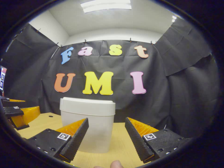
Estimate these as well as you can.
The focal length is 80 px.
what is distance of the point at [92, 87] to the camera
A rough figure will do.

It's about 830 millimetres away.

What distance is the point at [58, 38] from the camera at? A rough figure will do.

Looks like 1297 millimetres.

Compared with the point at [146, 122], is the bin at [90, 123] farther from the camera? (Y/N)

N

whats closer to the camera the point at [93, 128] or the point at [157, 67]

The point at [93, 128] is closer to the camera.

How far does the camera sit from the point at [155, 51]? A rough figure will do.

870 millimetres or so.

